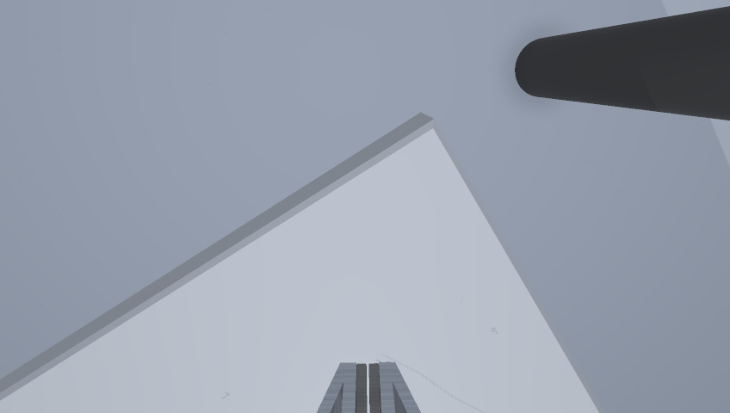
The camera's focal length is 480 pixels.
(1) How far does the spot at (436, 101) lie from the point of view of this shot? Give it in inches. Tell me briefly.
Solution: 30 in or so.
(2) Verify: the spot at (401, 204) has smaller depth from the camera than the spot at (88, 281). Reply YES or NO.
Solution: YES.
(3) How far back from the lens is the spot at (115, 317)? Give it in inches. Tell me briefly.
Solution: The spot at (115, 317) sits about 7 in away.
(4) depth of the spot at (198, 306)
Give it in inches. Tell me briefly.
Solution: Depth: 6 in.
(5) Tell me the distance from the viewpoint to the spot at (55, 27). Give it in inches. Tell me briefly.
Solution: 28 in, roughly.
